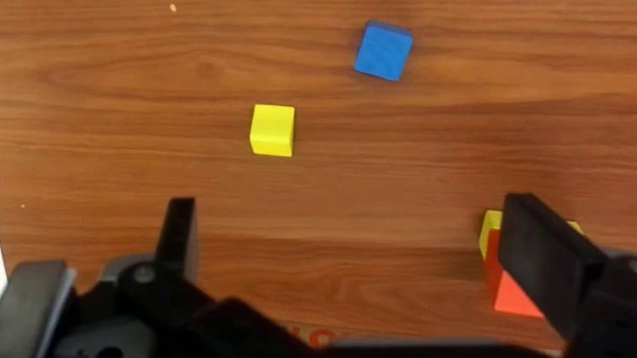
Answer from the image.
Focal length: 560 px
Passing an item from the spot of the orange block at pixel (510, 299) to the spot of the blue cube at pixel (387, 40), which image direction does it move: right or left?
A. right
B. left

B

If you traced a finger across the picture starting from its left side, would it hit the orange block at pixel (510, 299) after the blue cube at pixel (387, 40)?
A. yes
B. no

A

